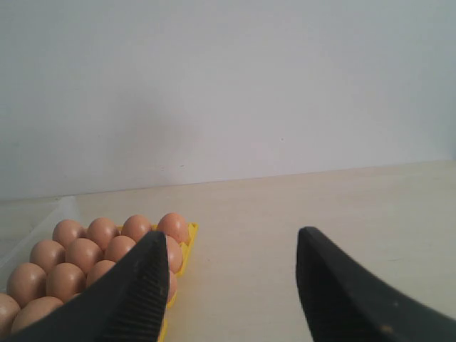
I'm aiming for the brown egg located at (x=26, y=286): left or right from here?
=> Left.
What forward advance puts the fingertips level with the brown egg located at (x=26, y=286), in inches?
=> ~8.1 inches.
wrist cam: the brown egg located at (x=26, y=286) above or below the jaws' center line, how far
Report lengths in inches.
=> 7.3 inches down.
